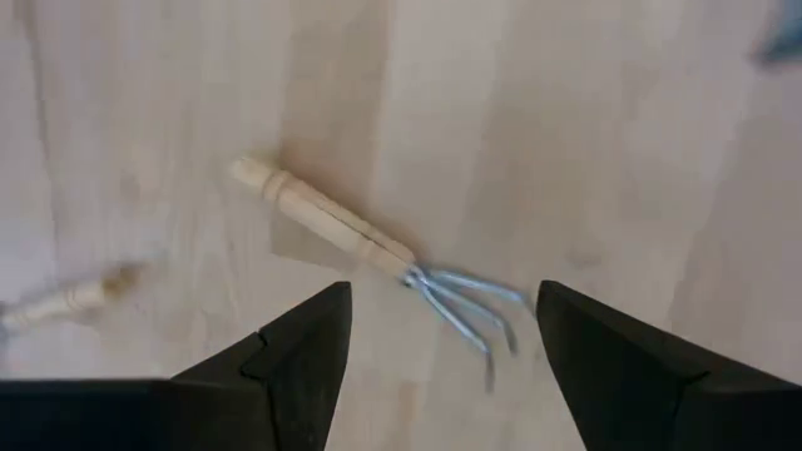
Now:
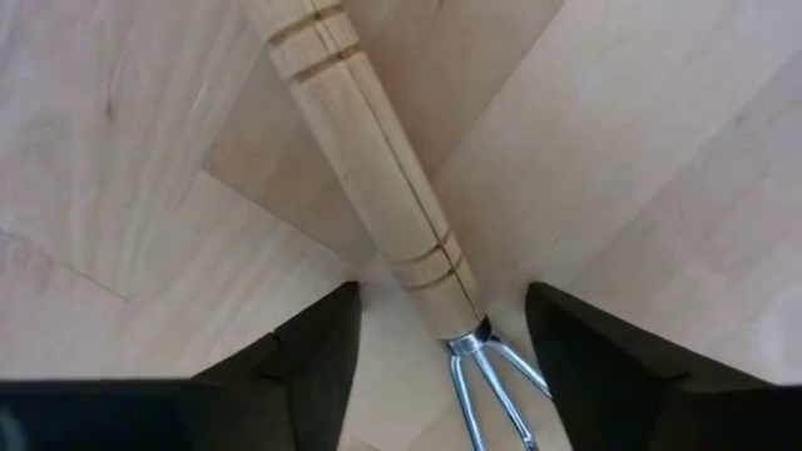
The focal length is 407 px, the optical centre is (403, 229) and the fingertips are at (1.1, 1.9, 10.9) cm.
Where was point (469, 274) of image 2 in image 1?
[397, 249]
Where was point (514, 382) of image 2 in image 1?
[470, 293]
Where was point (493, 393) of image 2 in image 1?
[462, 306]
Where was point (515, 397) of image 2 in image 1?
[476, 303]
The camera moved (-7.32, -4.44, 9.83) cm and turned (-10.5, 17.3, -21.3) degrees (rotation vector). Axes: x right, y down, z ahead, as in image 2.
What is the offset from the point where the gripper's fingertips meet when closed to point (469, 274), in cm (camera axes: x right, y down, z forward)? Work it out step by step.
In image 1: (397, 249)
Lens distortion: small
Without the rotation = (397, 249) rotated by (10.5, -17.3, 21.3) degrees = (279, 147)
Parallax in x = 279 - 469 = -190 px
Pixels from centre = 279 - 403 = -124 px
Depth = (focal length * move right - pixels from centre * move ahead) / parallax = (407 * (-7.32) - (-124) * 9.83) / (-190) = (-2979.24 - (-1218.92)) / (-190) = -1760.32 / (-190) = 9.3 cm
Right of the camera = (x - centre x) * depth / focal length = (469 - 403) * 9.3 / 407 = 1.5 cm
Down from the camera = (y - centre y) * depth / focal length = (274 - 229) * 9.3 / 407 = 1.0 cm
From the fingertips = (right, down, depth) - fingertips = (1.5, 1.0, 9.3) - (1.1, 1.9, 10.9) = (0.4, -0.9, -1.6) cm
Is that point where the fingertips would close? maybe
